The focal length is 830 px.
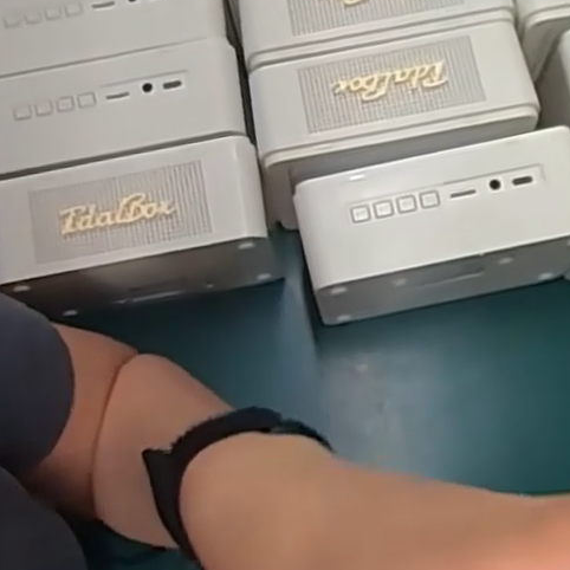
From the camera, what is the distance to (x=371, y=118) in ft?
1.327

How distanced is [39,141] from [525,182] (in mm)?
239

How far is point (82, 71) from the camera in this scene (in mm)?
424

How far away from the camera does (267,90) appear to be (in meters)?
0.416

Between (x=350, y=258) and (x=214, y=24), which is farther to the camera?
(x=214, y=24)

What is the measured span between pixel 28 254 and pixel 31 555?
149mm

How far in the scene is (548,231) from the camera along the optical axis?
1.253ft

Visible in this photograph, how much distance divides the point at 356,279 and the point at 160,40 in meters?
0.163

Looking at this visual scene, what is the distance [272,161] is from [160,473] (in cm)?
18.4

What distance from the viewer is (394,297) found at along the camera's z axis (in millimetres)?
440

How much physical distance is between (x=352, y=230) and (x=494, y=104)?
9.4 centimetres

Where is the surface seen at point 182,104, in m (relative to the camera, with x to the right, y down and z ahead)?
(-0.051, -0.090, 0.416)

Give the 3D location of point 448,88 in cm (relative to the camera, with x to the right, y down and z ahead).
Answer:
(8.0, -9.6, 40.5)

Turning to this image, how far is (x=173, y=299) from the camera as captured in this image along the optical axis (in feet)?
1.610

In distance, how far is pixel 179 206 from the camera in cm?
40.2

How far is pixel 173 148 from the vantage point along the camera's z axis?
40.9 centimetres

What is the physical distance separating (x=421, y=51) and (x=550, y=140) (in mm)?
77

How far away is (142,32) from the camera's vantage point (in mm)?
429

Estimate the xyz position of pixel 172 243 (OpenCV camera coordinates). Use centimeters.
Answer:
(-5.4, -2.0, 40.0)
